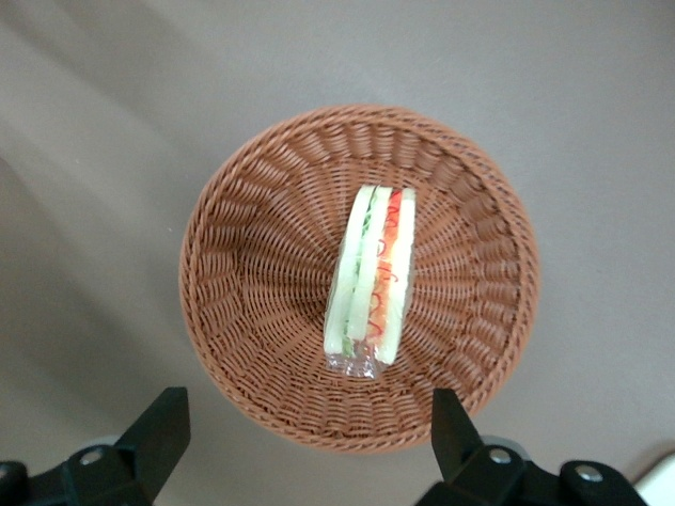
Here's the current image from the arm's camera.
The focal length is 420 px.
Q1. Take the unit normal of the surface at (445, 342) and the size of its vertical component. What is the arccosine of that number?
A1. 3°.

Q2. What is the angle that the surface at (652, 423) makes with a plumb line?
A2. 90°.

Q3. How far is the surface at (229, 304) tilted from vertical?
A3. 28°.

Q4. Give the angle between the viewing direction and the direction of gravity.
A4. 10°.

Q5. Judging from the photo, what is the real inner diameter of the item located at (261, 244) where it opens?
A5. 10.8 inches.

